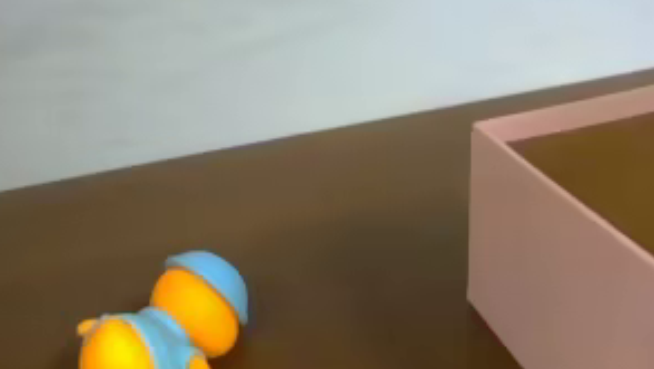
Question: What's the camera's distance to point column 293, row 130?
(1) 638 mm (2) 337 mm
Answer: (1)

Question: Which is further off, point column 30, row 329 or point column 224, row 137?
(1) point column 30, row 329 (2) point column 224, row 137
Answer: (2)

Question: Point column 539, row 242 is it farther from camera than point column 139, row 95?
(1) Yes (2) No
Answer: (2)

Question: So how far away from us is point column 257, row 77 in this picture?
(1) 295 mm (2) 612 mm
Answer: (2)

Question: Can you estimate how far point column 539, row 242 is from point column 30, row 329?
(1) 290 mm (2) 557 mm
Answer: (1)

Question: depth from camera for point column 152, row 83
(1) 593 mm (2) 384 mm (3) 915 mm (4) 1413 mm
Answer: (1)

